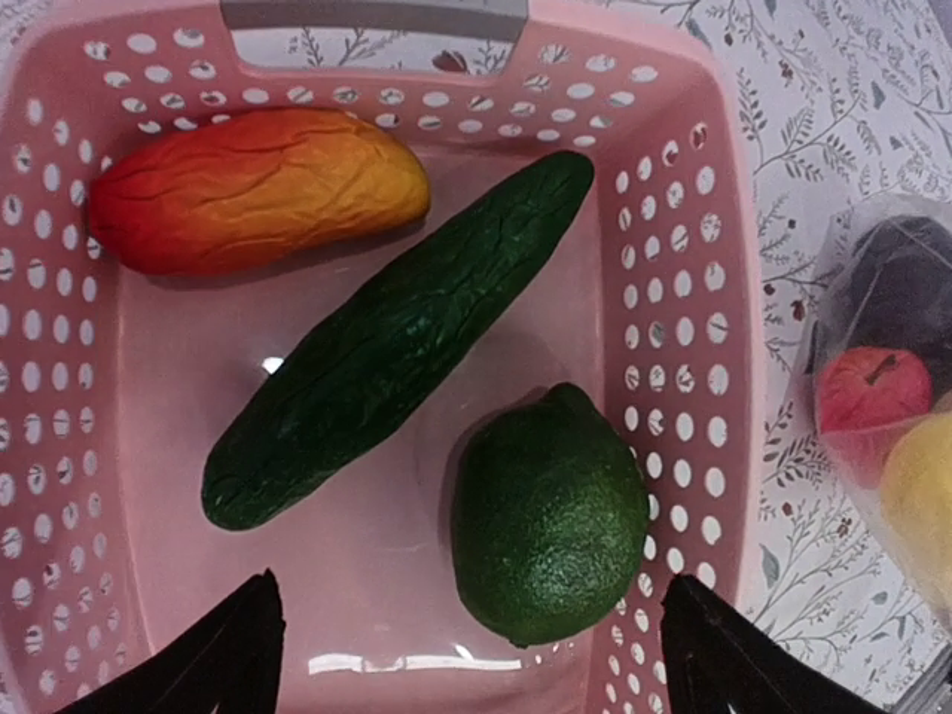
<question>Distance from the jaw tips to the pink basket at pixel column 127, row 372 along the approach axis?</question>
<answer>~3.0 in</answer>
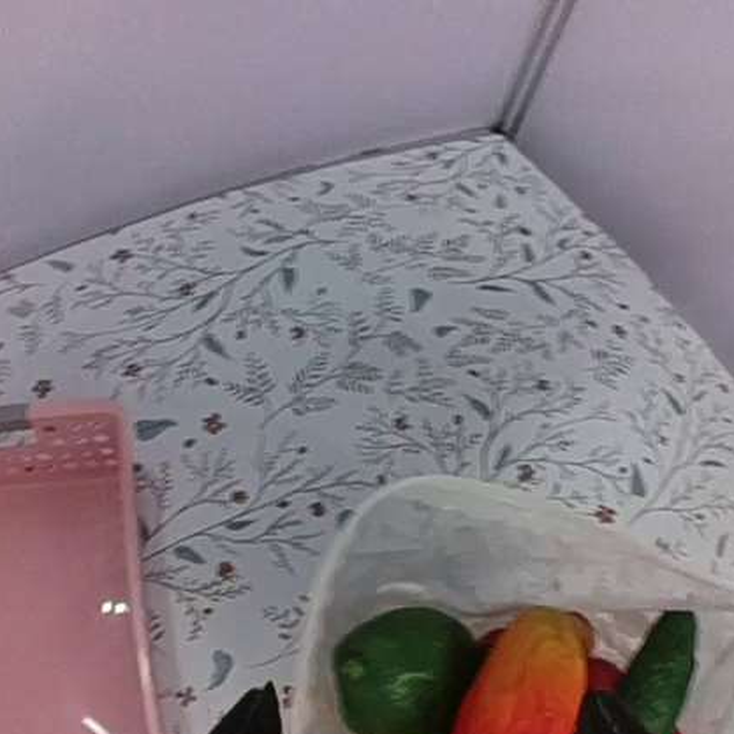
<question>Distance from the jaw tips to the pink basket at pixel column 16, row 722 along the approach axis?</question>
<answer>~4.2 in</answer>
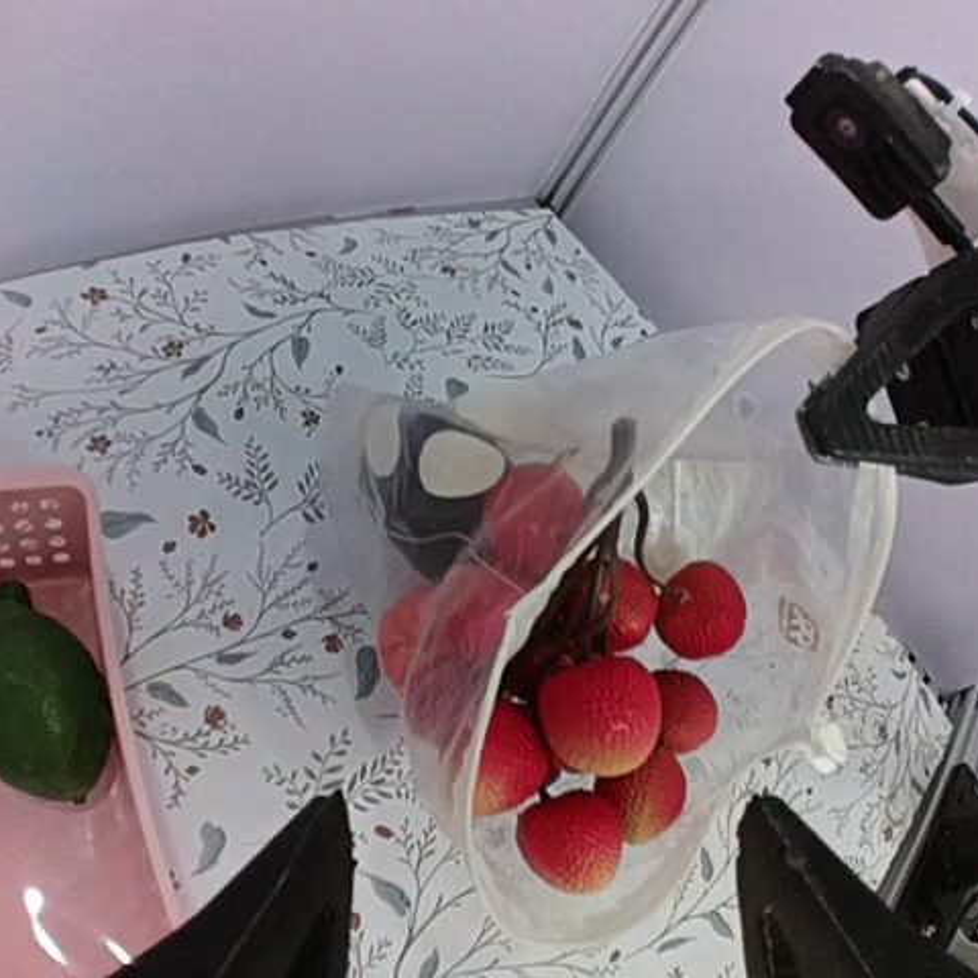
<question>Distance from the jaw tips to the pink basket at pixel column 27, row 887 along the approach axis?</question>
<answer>~2.0 in</answer>
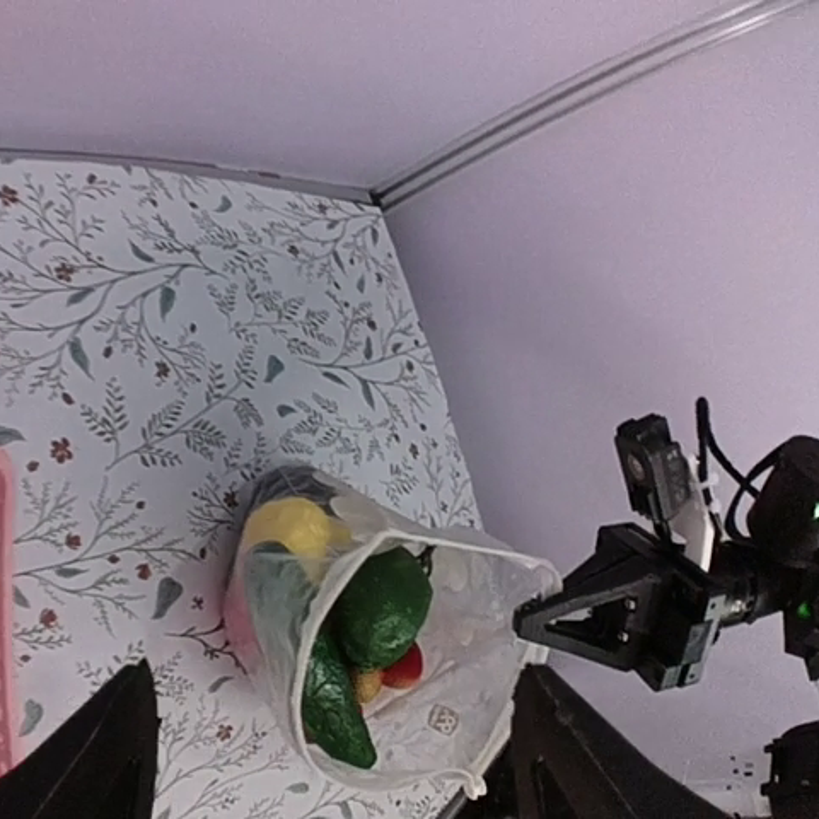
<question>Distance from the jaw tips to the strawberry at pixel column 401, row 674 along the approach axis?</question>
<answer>~7.3 in</answer>
